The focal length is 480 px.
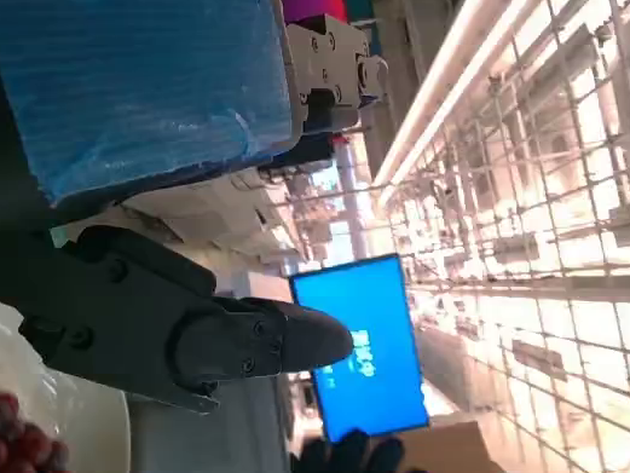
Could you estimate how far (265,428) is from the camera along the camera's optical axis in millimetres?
1429

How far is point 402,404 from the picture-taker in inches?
57.97

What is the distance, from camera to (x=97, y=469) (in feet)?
1.167

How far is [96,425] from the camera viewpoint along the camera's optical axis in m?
0.375

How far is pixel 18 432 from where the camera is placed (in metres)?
0.261

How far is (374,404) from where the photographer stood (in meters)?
1.470

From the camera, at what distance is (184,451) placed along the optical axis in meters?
1.448

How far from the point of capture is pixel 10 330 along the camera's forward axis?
1.075 ft

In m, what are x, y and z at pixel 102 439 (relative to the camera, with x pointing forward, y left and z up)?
(0.371, 0.173, -0.165)

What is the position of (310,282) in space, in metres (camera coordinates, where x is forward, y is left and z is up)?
(1.436, 0.015, -0.140)

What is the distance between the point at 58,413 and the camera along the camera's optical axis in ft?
1.182
